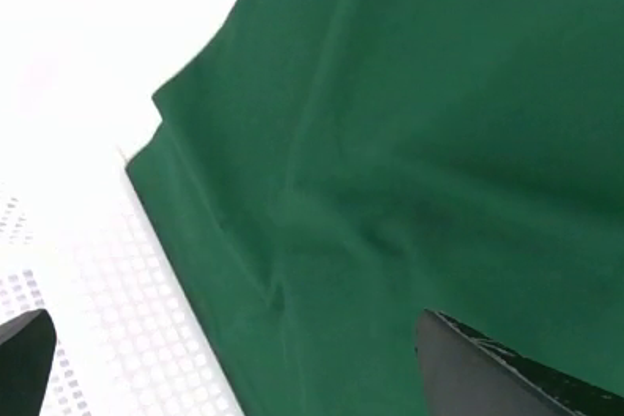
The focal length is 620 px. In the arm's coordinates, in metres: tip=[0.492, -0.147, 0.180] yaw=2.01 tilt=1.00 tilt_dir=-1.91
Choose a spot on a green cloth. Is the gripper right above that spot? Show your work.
Green cloth: pixel (460, 103)
Where the gripper would land: (523, 228)
Error right in the image ~ -0.029 m
Error up in the image ~ 0.050 m
Image right, in the arm's axes = (cos(yaw), sin(yaw)) = (cos(2.01), sin(2.01)) = (-0.425, 0.905)
Image up, in the arm's axes = (-sin(yaw), cos(yaw)) = (-0.905, -0.425)
Move = error right * image right + error up * image up = -0.029 * (-0.425, 0.905) + 0.050 * (-0.905, -0.425) = (-0.033, -0.047) m
New position = tip + move = (0.492, -0.147) + (-0.033, -0.047) = (0.459, -0.194) m
Distance to move = sqrt((-0.033)**2 + (-0.047)**2) = 0.057 m
Lined up (within 0.02 m)? 0.057 >= 0.02, so no
